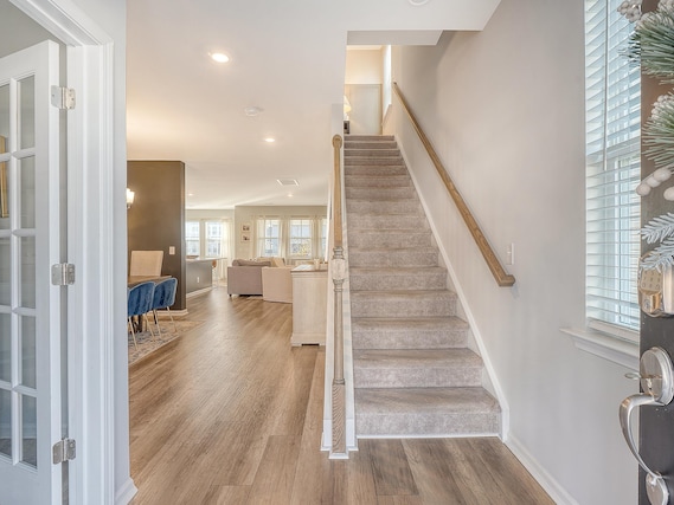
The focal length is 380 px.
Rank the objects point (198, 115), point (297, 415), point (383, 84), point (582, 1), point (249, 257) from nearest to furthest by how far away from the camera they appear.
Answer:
1. point (582, 1)
2. point (297, 415)
3. point (198, 115)
4. point (383, 84)
5. point (249, 257)

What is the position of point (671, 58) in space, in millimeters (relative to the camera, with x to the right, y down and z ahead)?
(402, -234, 440)

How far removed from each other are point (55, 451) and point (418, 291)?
8.12 feet

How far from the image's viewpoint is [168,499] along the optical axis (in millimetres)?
1751

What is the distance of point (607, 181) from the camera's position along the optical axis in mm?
1369

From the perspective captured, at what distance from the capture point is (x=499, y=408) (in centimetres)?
218

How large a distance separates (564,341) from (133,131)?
4.87m

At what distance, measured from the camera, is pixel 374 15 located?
7.43ft

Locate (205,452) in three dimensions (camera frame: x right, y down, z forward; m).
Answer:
(-0.73, 1.11, 2.13)

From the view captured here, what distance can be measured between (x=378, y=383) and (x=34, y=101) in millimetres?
2304

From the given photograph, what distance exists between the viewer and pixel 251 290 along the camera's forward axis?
8.65 meters

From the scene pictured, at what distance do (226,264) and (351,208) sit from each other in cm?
985

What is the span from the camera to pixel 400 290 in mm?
3224

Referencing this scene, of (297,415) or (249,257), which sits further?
(249,257)

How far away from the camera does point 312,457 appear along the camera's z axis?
6.75 feet

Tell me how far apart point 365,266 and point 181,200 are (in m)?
4.01

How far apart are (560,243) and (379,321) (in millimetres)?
1508

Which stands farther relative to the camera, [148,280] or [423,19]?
[148,280]

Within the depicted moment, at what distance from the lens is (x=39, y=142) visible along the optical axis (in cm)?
161

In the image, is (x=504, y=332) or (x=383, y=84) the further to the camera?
(x=383, y=84)

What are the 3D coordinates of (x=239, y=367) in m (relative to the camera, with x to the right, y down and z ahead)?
(-0.92, 1.09, 3.62)

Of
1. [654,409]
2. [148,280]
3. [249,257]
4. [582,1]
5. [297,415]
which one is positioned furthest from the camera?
[249,257]

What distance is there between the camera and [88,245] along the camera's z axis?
161cm
